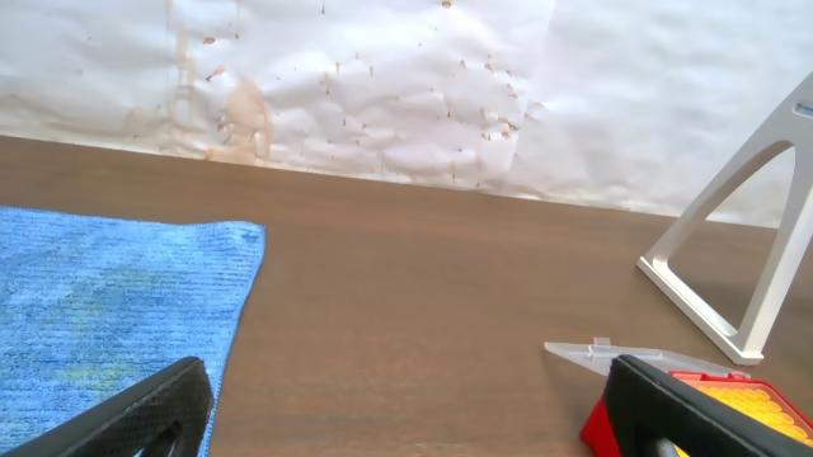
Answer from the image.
In which direction and by how much should the end effector translate sideways to align with the tip box at (750, 400) in cm?
=> 22.8 cm right or so.
Must the end effector translate rightward to align with the stand leg at (780, 269)? Return a boolean.
=> true
Is the cloth at (103, 305) rightward of where the gripper currently is? Return a boolean.
=> false
Wrist camera view: which way, up or down, to aim the gripper at the tip box at (750, 400)?
=> Shift down, then it points at the tip box at (750, 400).
